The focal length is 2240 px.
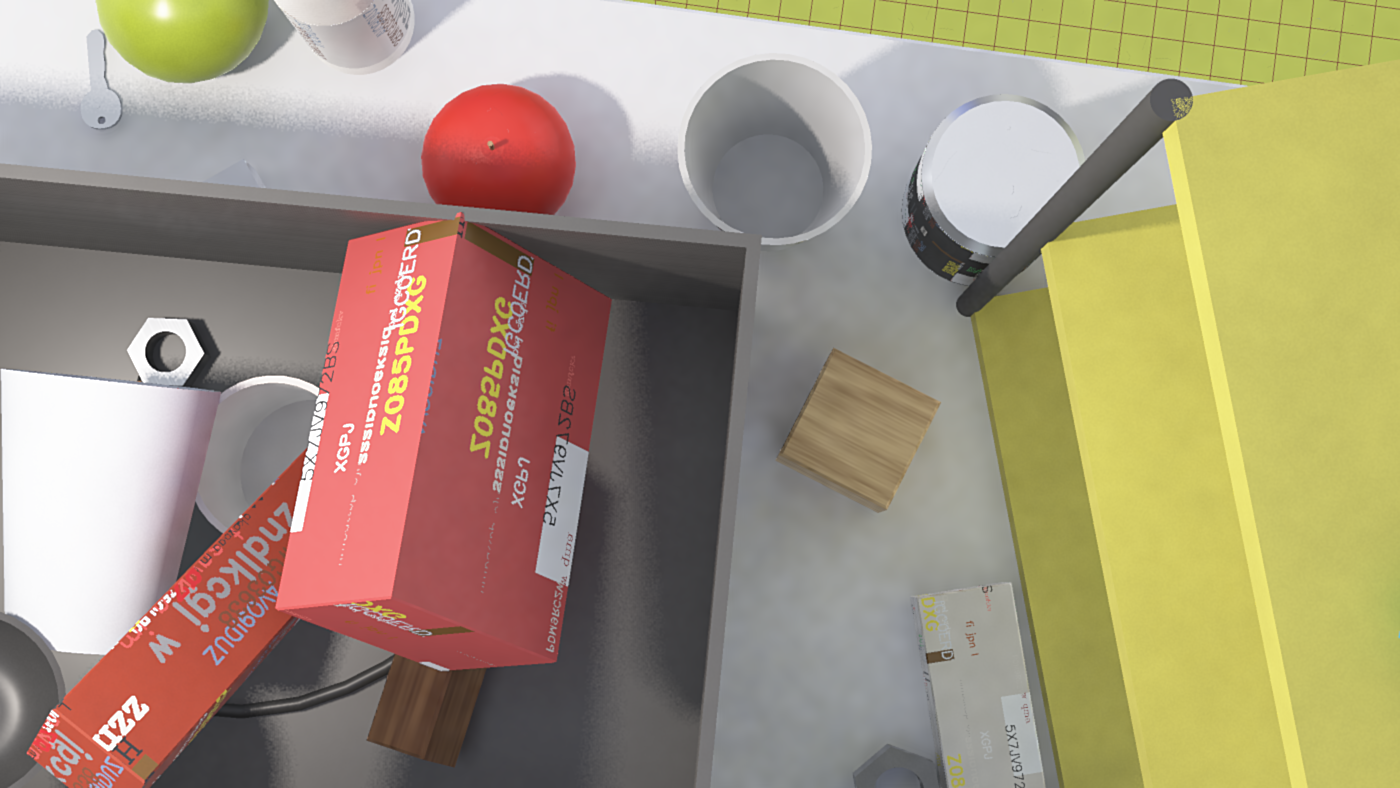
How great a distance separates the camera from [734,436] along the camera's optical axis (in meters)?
0.88

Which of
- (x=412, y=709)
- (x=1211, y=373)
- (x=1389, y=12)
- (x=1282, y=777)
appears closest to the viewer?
(x=1211, y=373)

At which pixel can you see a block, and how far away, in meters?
[858,431], 1.044 meters

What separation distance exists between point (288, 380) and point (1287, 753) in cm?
51.8

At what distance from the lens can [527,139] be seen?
41.19 inches

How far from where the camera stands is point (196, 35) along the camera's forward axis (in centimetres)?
105.0

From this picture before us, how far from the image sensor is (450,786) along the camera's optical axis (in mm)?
1084

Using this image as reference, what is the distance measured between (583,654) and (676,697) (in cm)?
5.0

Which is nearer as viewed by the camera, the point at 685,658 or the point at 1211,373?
the point at 1211,373

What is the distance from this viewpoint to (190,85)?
1.11 metres

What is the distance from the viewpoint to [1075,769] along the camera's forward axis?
1.07 metres

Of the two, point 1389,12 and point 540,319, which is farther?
point 1389,12

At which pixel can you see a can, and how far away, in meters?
[985,181], 0.999 meters

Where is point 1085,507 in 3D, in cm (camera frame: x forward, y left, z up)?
(108.0, -18.5, -5.5)

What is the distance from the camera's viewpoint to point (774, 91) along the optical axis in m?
1.04

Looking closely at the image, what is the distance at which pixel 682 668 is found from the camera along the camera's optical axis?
108.9 cm

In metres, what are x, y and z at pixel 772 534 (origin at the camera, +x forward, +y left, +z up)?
(1.097, -0.035, -0.069)

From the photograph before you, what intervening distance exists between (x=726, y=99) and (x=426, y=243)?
0.663ft

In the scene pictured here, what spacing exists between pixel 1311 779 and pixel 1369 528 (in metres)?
0.07
